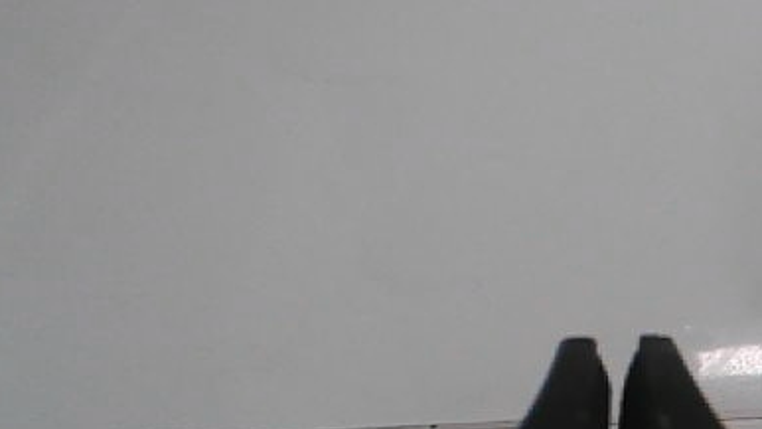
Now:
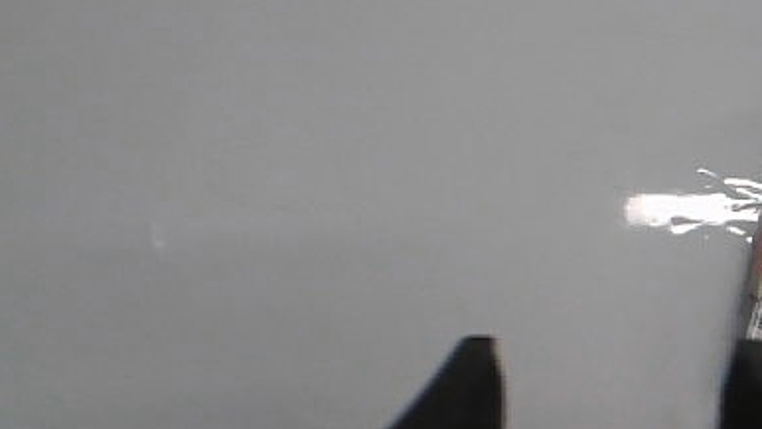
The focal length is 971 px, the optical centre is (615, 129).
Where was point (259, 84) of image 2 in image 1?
out of view
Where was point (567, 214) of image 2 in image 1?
[640, 78]
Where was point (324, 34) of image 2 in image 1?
out of view
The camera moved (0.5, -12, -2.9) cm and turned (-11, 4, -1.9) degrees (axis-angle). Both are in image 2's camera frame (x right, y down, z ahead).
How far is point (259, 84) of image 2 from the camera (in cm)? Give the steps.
In image 1: out of view, so can't triangulate
Depth by eye ≈ 38.0 cm
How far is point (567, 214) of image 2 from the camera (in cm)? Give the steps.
In image 1: (640, 78)
Lens distortion: small
Without the rotation = (640, 78) rotated by (11, -4, 1.9) degrees = (577, -114)
Shift in y = -114 - 214 = -328 px
Pixels from centre = -114 - 129 = -243 px
Depth = (focal length · move down - pixels from centre · move ahead) / shift = (971 · (-12) - (-243) · (-2.9)) / (-328) = (-11652 - 704.7) / (-328) = -12356.7 / (-328) = 37.7 cm
